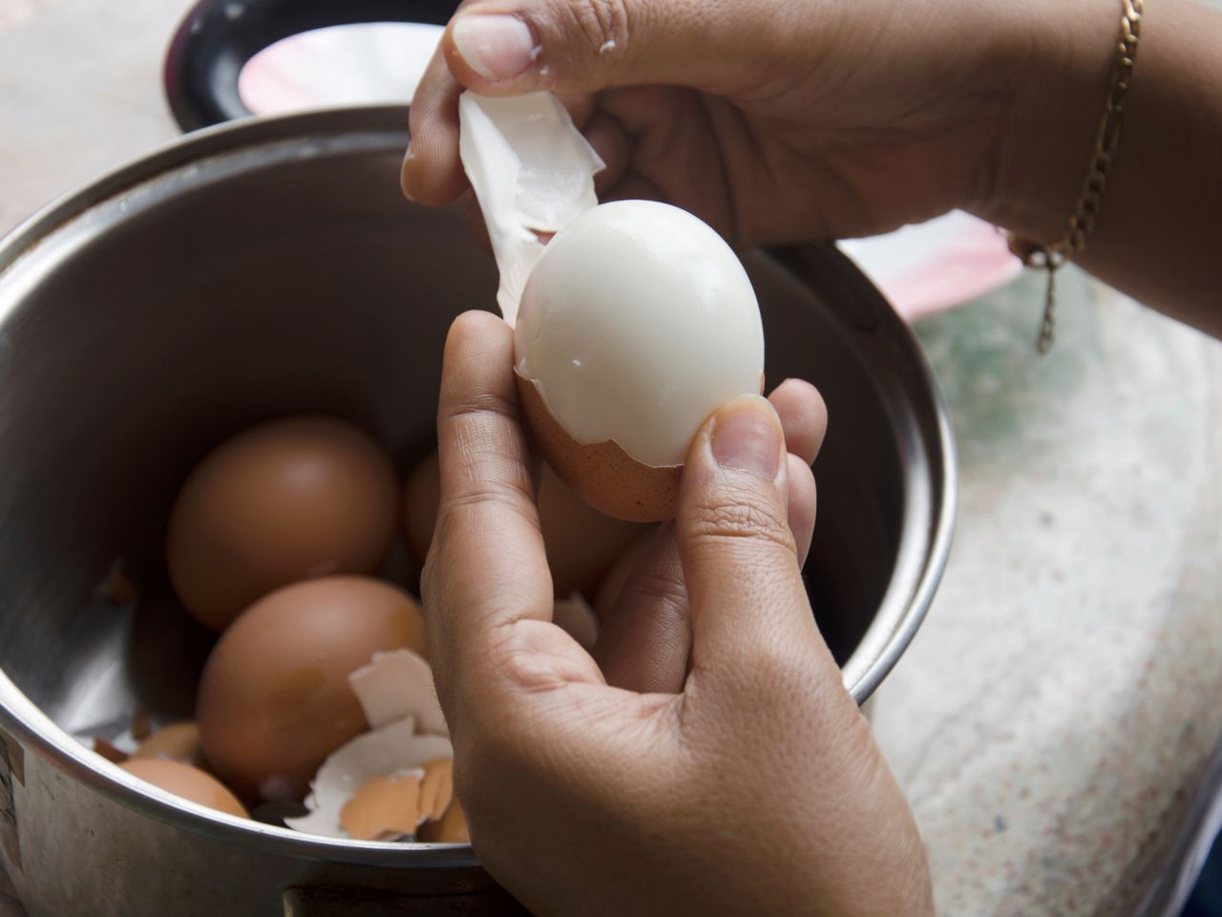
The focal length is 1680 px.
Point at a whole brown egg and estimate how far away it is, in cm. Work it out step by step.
Location: (279, 515)
Opposite edges: (171, 571), (387, 457)
Apparent size = √((387 - 171)² + (571 - 457)²) = 244 px
True size ≈ 5.2 cm
Depth = focal length × true size / apparent size = 1680 × 5.2 / 244 = 35.8 cm
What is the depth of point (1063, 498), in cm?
40.5
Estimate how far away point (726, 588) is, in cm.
23.6
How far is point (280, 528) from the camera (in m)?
0.352
